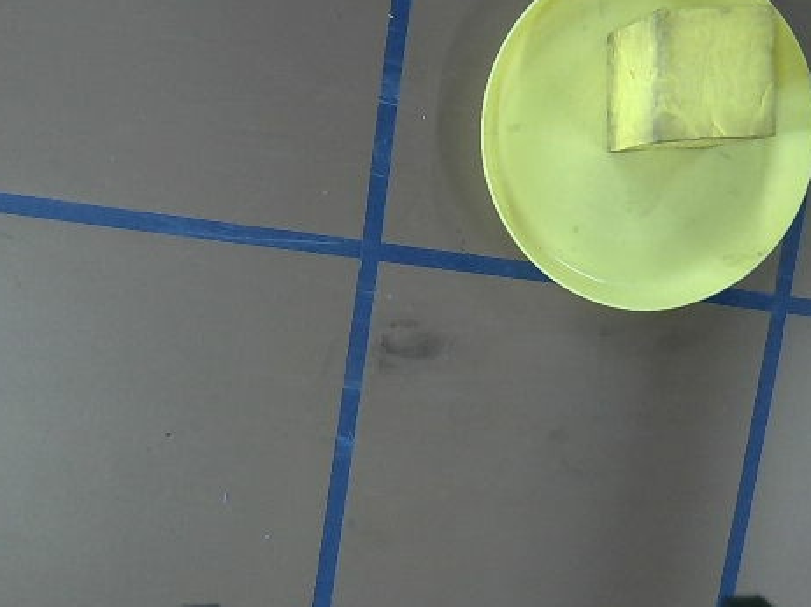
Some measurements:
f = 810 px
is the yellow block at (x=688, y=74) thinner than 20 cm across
Yes
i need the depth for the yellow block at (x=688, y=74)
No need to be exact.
About 38 cm from the camera.
